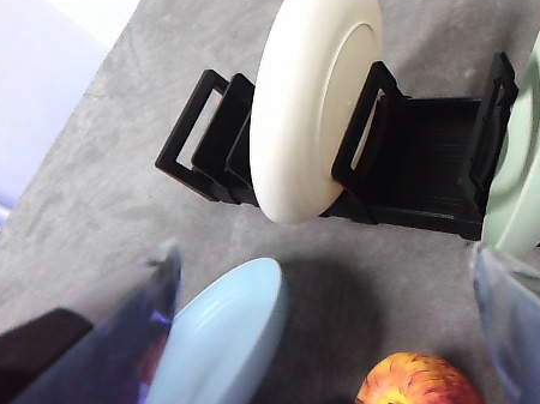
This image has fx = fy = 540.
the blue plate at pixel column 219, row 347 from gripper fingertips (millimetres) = 276
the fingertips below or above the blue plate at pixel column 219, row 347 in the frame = above
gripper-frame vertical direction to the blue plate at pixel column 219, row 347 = down
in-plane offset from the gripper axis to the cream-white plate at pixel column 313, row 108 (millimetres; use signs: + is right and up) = -9, -22
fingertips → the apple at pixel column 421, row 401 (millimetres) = 192
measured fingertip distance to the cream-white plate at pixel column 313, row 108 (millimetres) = 208
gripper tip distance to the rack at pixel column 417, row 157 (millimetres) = 321
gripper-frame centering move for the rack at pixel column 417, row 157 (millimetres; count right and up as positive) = 74, -91
